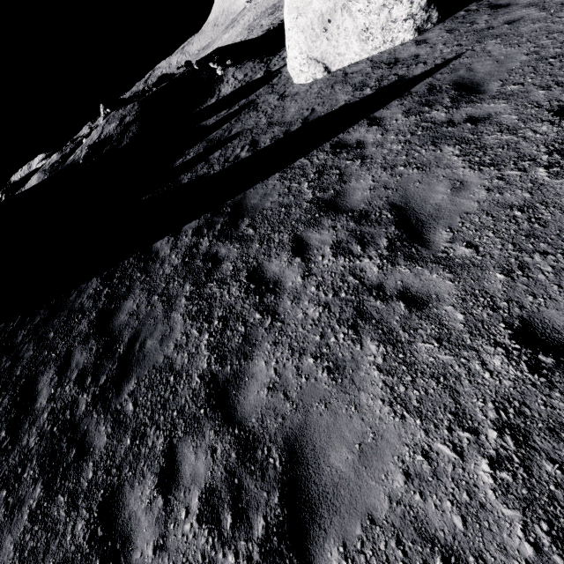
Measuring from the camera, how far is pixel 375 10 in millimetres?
8562

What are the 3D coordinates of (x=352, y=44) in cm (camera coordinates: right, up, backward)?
(241, 805, -956)

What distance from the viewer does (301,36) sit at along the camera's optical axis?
31.6 ft

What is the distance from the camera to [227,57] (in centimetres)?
1995

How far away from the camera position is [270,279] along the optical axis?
5242mm

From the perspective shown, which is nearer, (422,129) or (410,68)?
(422,129)

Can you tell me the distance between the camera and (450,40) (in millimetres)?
7742

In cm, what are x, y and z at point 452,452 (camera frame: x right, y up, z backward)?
(166, -166, -274)

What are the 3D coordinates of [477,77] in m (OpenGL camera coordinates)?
(4.26, 4.47, -6.15)

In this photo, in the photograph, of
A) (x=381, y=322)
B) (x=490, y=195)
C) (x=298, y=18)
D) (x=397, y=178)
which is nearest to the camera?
(x=381, y=322)

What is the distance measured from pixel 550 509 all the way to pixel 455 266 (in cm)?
257

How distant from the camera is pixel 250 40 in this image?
875 inches

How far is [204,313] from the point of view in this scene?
18.0 feet

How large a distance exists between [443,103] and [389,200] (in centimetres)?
303

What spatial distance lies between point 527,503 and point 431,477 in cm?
71

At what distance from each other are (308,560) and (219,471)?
1.41 meters

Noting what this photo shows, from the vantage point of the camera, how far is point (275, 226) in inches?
241

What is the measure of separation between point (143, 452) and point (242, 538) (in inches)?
81.0

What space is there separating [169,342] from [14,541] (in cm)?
354

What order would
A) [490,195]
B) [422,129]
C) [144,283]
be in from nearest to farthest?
[490,195] → [422,129] → [144,283]

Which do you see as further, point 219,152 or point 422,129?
point 219,152

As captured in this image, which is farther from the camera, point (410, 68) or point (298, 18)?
point (298, 18)

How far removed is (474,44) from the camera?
7035 mm
